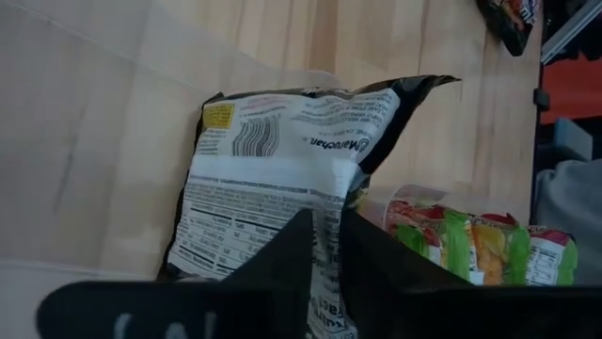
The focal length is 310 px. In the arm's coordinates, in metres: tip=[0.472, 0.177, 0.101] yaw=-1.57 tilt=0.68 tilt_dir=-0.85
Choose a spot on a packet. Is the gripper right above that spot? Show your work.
Packet: at (281, 150)
Going straight down, the gripper lands at: (231, 212)
Offset right in the image ≈ -0.010 m, after correcting for the viewing angle (in raw pixels, the point is right of the landing spot)
Offset up in the image ≈ 0.029 m
Image right, in the arm's axes = (cos(yaw), sin(yaw)) = (cos(-1.57), sin(-1.57)) = (0.001, -1.000)
Image up, in the arm's axes = (-sin(yaw), cos(yaw)) = (1.000, 0.001)
Move = offset right · image right + offset up · image up = -0.010 · (0.001, -1.000) + 0.029 · (1.000, 0.001) = (0.029, 0.010) m
Target = tip + move = (0.472, 0.177) + (0.029, 0.010) = (0.501, 0.187) m
Distance to move = √(0.029² + 0.010²) = 0.031 m
Lined up (within 0.02 m)? 0.031 ≥ 0.02, so no
